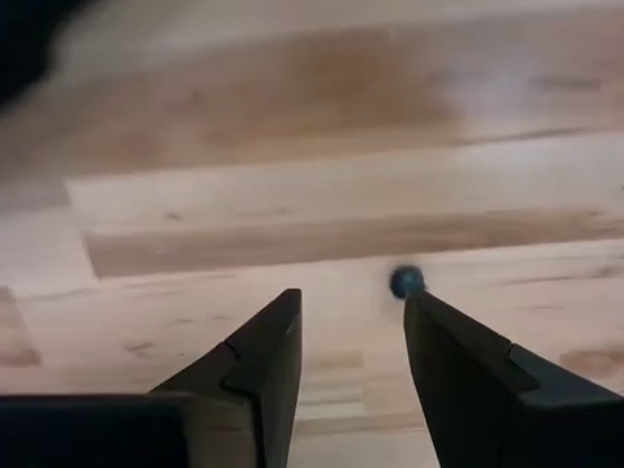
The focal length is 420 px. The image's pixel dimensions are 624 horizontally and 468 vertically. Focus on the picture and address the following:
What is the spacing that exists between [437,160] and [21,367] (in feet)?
0.706

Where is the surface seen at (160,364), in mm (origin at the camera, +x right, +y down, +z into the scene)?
(-72, 63, 202)

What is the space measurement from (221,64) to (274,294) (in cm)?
9.5

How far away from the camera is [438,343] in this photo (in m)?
0.082

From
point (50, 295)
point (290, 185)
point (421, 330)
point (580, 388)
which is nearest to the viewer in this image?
point (580, 388)

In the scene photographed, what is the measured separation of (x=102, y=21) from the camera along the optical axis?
0.146m

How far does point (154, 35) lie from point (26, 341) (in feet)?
0.500

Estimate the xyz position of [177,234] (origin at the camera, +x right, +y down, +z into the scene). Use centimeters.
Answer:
(-5.6, 0.0, 17.6)

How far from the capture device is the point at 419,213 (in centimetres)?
16.9

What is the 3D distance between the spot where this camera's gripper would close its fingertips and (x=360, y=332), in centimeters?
8.7

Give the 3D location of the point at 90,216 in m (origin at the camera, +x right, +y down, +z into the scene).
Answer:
(-0.091, -0.007, 0.174)

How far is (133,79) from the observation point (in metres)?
0.153

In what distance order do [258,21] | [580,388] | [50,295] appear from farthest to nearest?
1. [50,295]
2. [258,21]
3. [580,388]

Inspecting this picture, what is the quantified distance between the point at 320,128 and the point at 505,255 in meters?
0.094

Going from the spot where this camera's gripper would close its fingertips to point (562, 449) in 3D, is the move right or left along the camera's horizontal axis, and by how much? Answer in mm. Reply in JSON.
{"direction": "right", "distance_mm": 16}

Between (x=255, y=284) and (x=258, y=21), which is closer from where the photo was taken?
(x=258, y=21)

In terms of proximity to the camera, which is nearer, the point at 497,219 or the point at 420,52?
the point at 420,52

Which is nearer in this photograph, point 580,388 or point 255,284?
point 580,388

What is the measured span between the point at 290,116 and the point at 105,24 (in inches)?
2.77

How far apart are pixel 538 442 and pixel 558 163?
5.43 inches

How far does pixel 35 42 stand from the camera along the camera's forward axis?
0.459 feet

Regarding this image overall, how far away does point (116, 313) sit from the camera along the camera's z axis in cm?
19.2

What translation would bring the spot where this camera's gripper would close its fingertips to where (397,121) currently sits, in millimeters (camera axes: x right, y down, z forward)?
(19, -62, 47)

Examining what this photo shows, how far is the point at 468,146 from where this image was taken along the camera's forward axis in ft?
0.521

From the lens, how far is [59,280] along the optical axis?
186 millimetres

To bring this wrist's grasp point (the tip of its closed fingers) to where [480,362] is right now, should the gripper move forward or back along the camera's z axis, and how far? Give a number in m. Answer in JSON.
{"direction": "back", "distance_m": 0.042}

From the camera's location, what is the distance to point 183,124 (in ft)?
0.520
